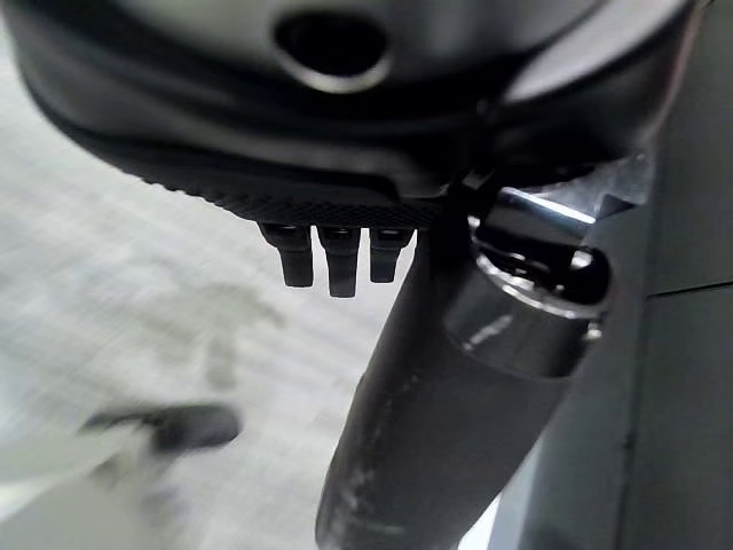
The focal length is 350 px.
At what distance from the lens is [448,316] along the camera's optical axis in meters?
0.064

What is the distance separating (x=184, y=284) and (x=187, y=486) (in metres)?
0.300

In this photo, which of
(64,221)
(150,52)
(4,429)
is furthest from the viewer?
(64,221)

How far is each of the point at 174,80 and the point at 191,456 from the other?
0.610m

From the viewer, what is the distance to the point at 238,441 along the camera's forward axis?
548mm

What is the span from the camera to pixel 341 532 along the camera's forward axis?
107mm

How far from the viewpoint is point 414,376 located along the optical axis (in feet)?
0.239

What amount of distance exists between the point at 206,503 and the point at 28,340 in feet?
1.097

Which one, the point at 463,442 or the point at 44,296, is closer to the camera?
the point at 463,442

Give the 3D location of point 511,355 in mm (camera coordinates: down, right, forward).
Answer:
(12, 23, 63)

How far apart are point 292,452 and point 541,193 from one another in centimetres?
61.7

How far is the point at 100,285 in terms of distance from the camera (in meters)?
0.508

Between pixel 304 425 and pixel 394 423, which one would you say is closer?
pixel 394 423

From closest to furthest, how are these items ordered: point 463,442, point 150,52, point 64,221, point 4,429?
point 150,52, point 463,442, point 4,429, point 64,221

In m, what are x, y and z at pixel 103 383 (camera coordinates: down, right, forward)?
(0.133, -0.394, 0.492)

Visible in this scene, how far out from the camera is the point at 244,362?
56.8cm

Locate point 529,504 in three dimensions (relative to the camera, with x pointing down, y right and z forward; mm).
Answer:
(338, 229, 548)

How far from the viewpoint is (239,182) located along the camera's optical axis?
0.061 metres

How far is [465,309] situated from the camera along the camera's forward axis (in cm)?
6.2

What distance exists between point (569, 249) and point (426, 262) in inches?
1.00

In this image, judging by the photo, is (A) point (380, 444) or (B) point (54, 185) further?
(B) point (54, 185)

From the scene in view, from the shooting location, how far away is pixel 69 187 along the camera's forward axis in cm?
51.0
